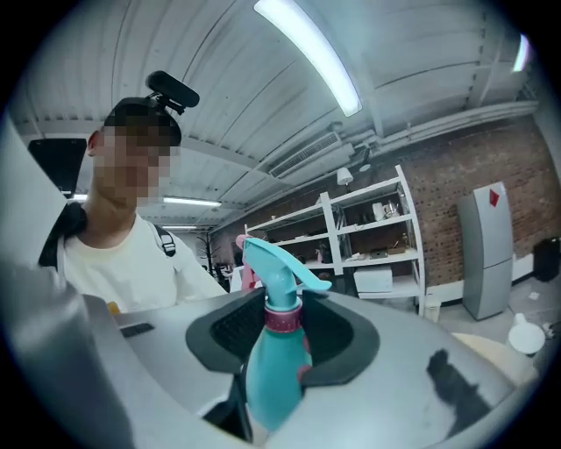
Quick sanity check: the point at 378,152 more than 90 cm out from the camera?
yep
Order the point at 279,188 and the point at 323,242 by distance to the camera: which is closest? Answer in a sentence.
The point at 323,242 is closest.
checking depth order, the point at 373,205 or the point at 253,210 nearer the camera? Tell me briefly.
The point at 373,205, I think.
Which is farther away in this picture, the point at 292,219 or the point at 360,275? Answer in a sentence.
The point at 292,219, it's more distant.
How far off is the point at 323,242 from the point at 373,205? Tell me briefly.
About 110 cm, straight-line.
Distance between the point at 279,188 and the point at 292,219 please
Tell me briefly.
Somewhere around 114 cm.
